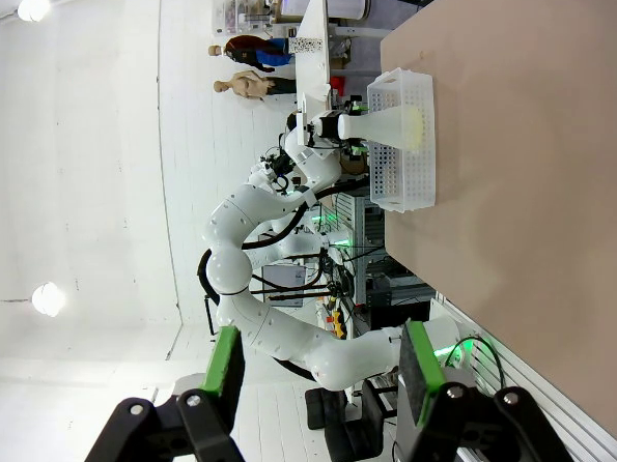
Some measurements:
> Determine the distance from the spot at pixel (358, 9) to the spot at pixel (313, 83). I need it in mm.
Approx. 1999 millimeters.
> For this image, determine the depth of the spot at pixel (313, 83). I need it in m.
Approx. 1.819 meters.
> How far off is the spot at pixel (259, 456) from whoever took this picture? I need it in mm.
Approx. 2731 millimeters.
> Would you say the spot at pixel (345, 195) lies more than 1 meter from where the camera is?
Yes.
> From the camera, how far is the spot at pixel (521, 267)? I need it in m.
Approx. 0.475 meters.
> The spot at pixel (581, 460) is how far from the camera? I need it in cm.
Approx. 42.9 centimeters.
